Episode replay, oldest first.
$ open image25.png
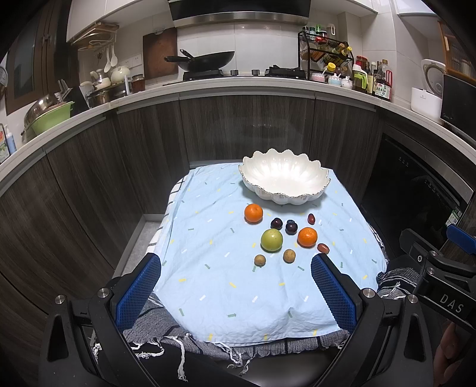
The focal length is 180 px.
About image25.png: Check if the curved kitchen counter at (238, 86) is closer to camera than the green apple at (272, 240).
no

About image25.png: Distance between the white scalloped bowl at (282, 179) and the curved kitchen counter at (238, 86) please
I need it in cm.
41.7

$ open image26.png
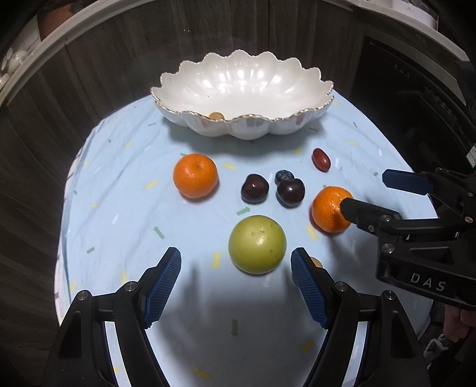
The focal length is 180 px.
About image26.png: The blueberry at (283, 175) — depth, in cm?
19.0

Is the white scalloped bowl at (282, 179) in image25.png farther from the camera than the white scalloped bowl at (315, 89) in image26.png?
yes

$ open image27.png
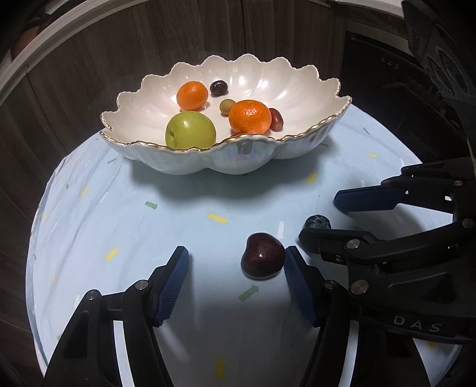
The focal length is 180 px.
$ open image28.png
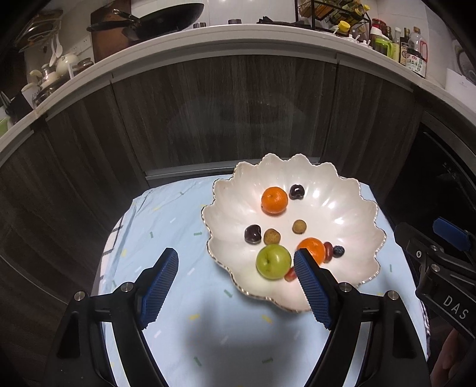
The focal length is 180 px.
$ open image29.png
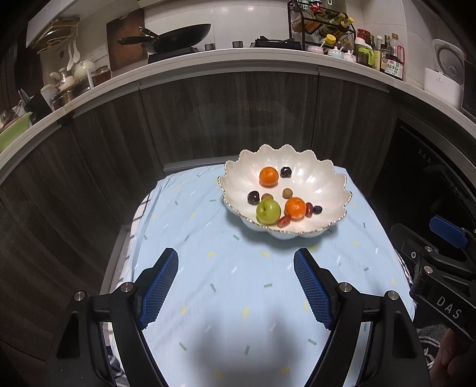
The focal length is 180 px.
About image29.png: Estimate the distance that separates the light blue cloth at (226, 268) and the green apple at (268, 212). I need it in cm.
12.7

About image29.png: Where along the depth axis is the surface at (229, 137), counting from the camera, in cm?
61.1

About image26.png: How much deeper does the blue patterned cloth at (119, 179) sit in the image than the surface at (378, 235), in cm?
13.5

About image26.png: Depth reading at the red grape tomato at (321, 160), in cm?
19.9

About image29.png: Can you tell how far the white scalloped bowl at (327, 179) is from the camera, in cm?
40.3

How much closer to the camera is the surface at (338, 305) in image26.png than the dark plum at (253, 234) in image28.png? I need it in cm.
21.4

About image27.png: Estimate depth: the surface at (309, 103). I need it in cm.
19.9

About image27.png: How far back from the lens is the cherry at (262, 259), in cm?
10.3

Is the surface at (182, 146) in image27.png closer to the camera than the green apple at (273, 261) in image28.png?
yes

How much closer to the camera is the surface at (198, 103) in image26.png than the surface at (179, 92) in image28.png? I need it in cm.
8.6

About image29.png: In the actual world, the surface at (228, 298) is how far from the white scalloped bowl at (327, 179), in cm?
34.5

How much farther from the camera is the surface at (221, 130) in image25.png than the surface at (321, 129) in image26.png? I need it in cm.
51.7

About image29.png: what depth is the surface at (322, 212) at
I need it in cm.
36.3

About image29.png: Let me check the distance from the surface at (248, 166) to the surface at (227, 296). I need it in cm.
30.7

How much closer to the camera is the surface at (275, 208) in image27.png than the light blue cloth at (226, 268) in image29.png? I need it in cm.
15.9

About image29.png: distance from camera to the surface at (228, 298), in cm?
26.1

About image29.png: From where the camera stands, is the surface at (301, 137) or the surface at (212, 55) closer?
surface at (212, 55)

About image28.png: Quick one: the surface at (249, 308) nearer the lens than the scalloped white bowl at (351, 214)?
yes

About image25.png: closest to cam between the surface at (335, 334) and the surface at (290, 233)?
surface at (335, 334)

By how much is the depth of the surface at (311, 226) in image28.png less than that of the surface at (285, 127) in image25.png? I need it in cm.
43.8

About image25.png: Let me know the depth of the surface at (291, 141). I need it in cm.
78.0

